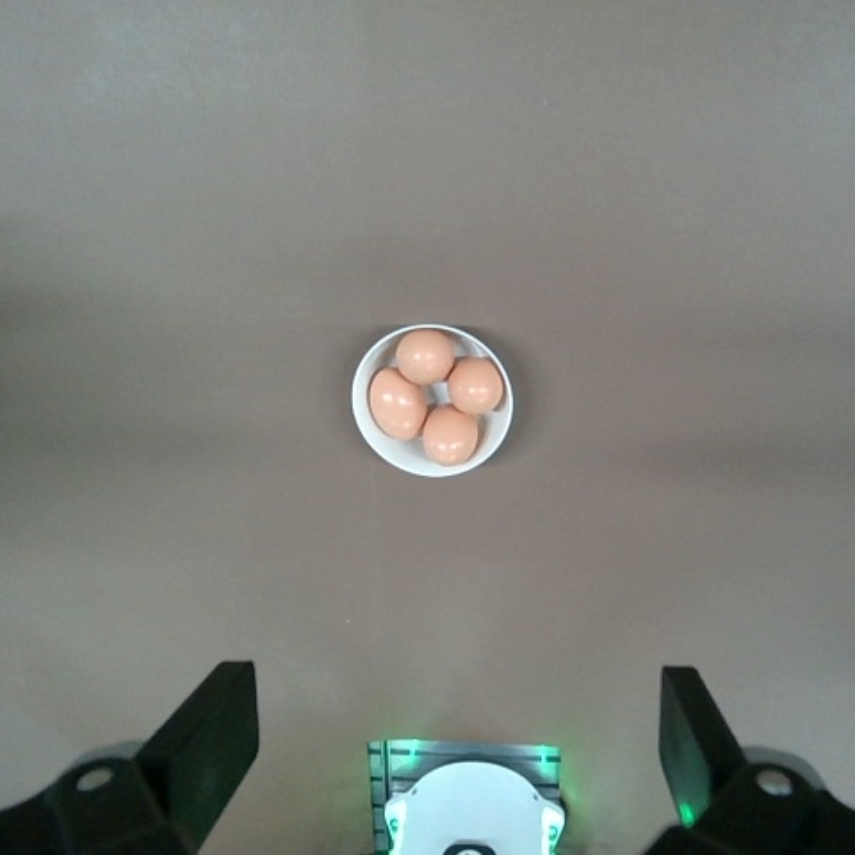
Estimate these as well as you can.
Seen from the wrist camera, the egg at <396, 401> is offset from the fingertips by 3 in left.
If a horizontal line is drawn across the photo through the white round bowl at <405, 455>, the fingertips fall below it.
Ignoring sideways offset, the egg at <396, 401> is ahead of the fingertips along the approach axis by 14 in.
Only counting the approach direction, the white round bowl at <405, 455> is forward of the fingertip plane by 15 in.
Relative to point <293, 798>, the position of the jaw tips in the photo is higher.
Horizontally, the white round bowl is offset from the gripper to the left.
